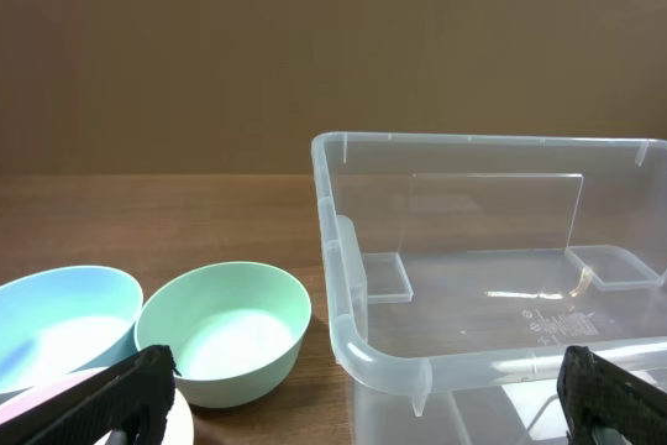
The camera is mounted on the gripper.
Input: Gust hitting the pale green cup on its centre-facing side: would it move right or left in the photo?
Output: Left
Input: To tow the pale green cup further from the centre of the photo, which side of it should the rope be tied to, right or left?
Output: Left
